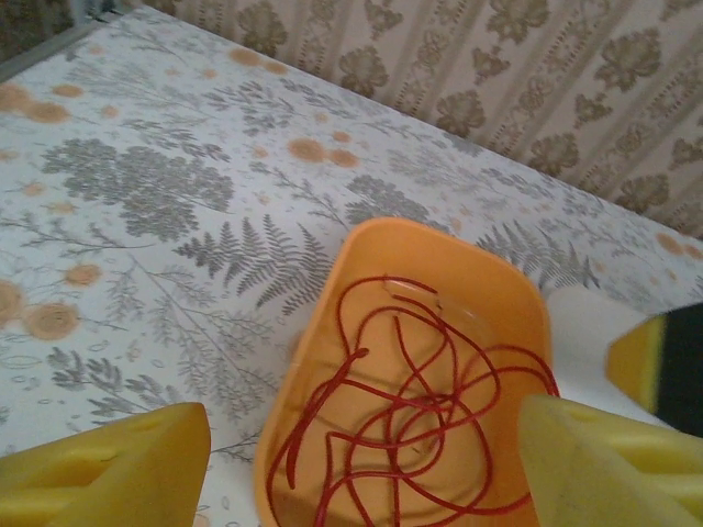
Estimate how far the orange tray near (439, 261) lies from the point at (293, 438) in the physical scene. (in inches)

7.0

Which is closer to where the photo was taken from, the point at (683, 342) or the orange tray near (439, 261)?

point at (683, 342)

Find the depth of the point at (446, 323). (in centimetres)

36.1

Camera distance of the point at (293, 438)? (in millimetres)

268

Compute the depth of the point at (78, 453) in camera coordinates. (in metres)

0.072

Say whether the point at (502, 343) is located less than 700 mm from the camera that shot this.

Yes

